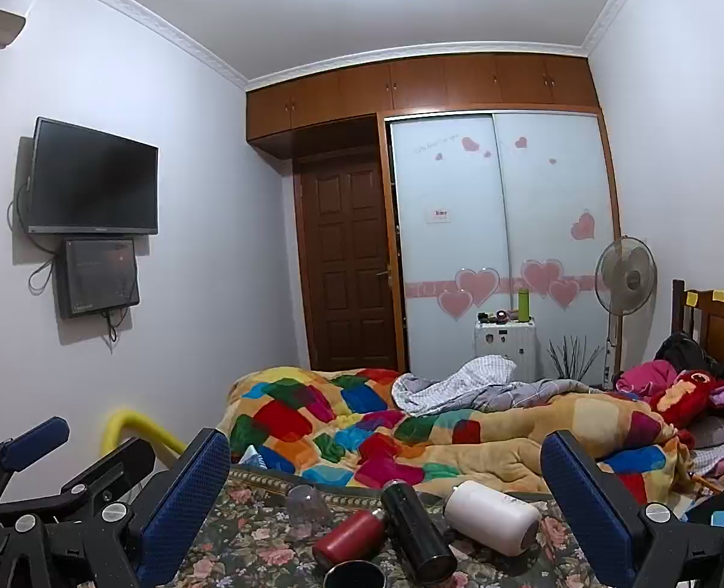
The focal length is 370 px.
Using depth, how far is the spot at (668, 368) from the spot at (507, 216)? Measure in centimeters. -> Around 141 cm
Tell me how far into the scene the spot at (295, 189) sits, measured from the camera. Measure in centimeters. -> Around 318 cm
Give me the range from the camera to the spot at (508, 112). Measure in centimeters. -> Around 213 cm
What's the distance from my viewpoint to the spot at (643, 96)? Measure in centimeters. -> Around 134 cm
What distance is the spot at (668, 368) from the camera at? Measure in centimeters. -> Around 107 cm
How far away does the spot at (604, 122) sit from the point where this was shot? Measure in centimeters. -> Around 195 cm
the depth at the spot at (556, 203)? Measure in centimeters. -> Around 211 cm
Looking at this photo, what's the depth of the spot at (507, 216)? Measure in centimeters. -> Around 221 cm
